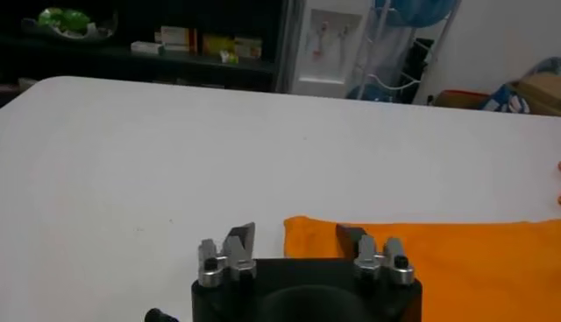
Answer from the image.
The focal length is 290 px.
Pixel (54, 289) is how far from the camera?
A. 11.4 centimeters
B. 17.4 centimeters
B. 17.4 centimeters
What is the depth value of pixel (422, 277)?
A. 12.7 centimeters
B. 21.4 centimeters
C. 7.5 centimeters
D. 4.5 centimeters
B. 21.4 centimeters
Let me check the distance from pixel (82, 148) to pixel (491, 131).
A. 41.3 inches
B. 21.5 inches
B. 21.5 inches
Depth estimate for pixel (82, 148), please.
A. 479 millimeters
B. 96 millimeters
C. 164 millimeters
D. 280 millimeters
D. 280 millimeters
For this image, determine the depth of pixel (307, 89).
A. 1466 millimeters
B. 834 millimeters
A. 1466 millimeters
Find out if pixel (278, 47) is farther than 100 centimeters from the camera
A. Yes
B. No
A. Yes
